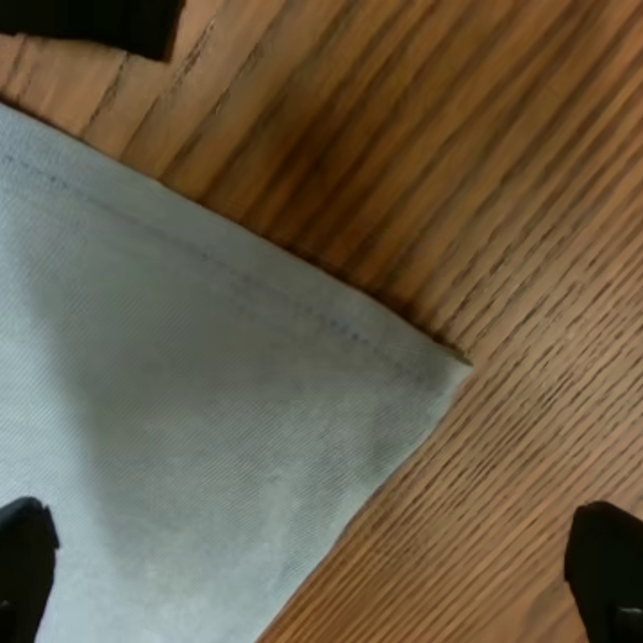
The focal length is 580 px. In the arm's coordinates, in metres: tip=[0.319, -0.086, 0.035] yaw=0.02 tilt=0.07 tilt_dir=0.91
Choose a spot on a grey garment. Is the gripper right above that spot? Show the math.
Grey garment: pixel (33, 336)
Going straight down, the gripper lands at: (303, 405)
Error right in the picture ≈ -0.060 m
Error up in the picture ≈ 0.016 m
Picture right, in the arm's axes = (cos(yaw), sin(yaw)) = (cos(0.02), sin(0.02)) = (1.000, 0.020)
Picture up, in the arm's axes = (-sin(yaw), cos(yaw)) = (-0.020, 1.000)
Move = error right · picture right + error up · picture up = -0.060 · (1.000, 0.020) + 0.016 · (-0.020, 1.000) = (-0.060, 0.015) m
New position = tip + move = (0.319, -0.086) + (-0.060, 0.015) = (0.259, -0.071) m
Length of the move = √((-0.060)² + 0.015²) = 0.062 m
Lined up (within 0.02 m)? 0.062 ≥ 0.02, so no
